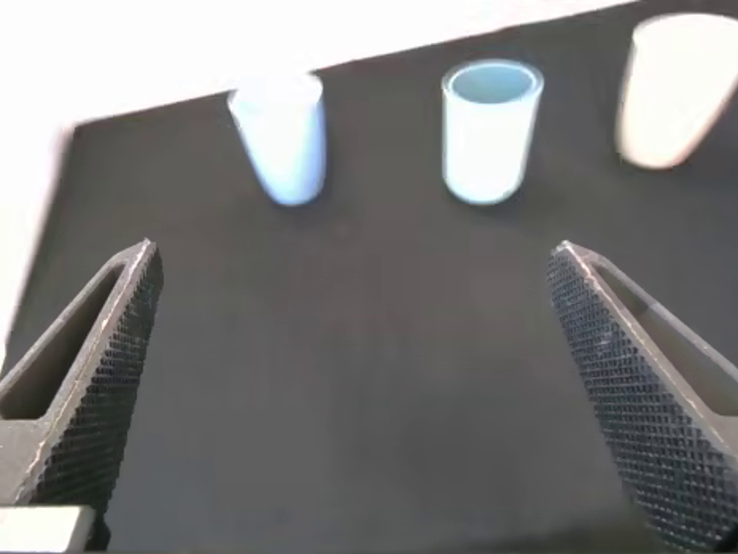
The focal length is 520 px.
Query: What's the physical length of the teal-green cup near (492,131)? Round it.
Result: 12 centimetres
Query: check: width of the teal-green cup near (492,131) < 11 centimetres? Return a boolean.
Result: True
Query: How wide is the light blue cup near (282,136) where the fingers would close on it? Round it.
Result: 7 centimetres
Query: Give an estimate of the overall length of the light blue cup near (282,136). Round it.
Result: 12 centimetres
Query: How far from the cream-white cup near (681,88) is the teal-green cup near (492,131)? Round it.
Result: 14 centimetres
